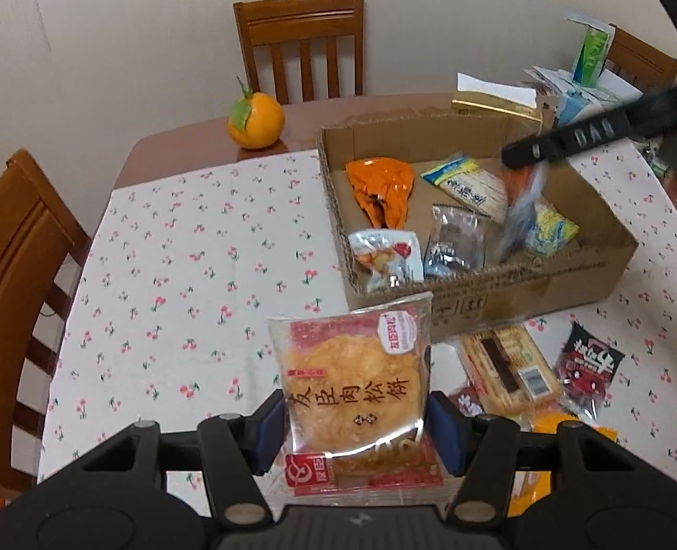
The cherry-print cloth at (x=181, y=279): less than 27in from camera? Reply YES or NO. YES.
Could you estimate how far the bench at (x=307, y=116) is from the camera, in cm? 59.7cm.
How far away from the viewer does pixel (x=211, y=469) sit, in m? 0.072m.
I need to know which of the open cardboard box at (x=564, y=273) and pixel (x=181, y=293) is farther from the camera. Pixel (x=181, y=293).
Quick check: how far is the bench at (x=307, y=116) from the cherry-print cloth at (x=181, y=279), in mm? 361mm.
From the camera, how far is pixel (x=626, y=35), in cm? 97.7cm.
